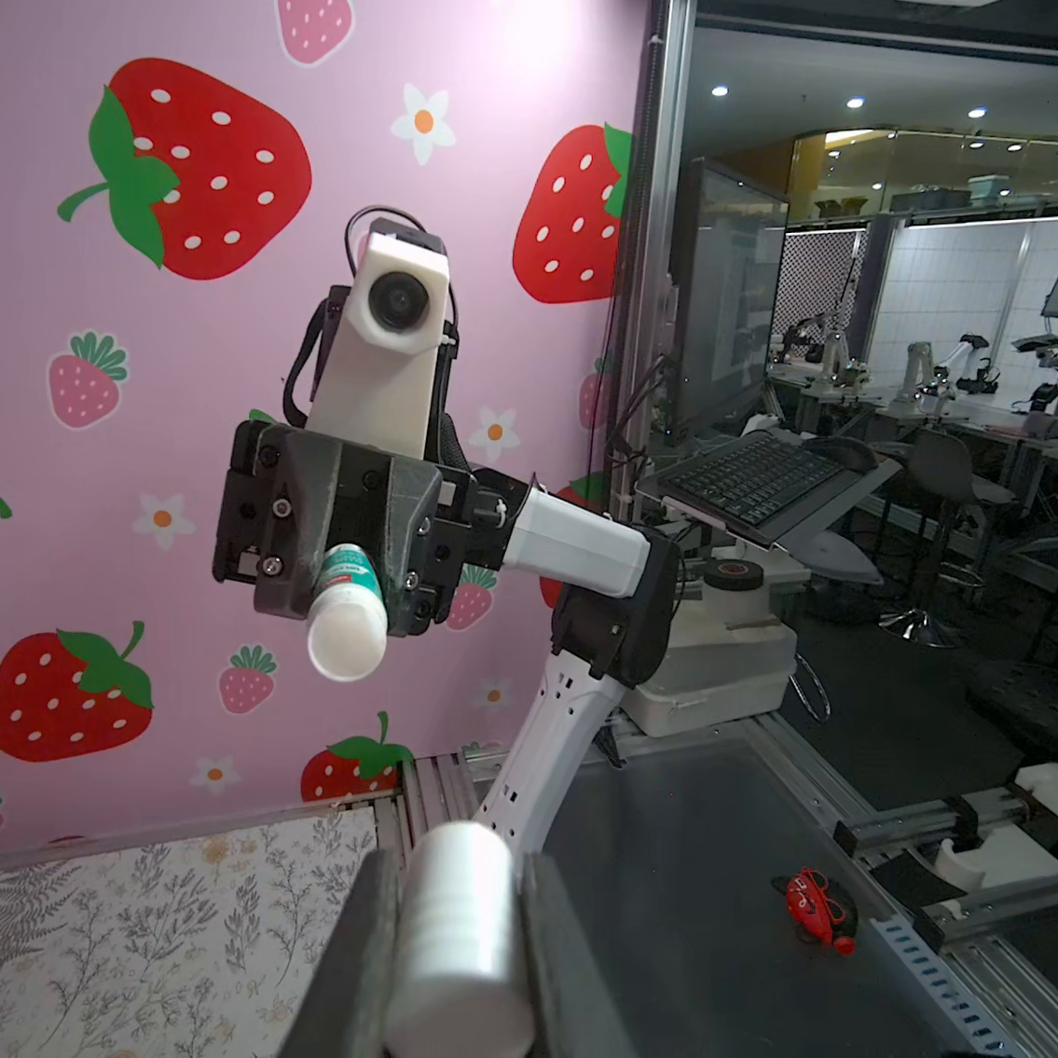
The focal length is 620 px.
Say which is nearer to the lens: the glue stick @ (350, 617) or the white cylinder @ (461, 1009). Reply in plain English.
The white cylinder is the nearer one.
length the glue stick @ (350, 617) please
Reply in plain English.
It comes to about 5 cm.
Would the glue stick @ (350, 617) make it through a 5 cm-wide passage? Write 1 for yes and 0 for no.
1
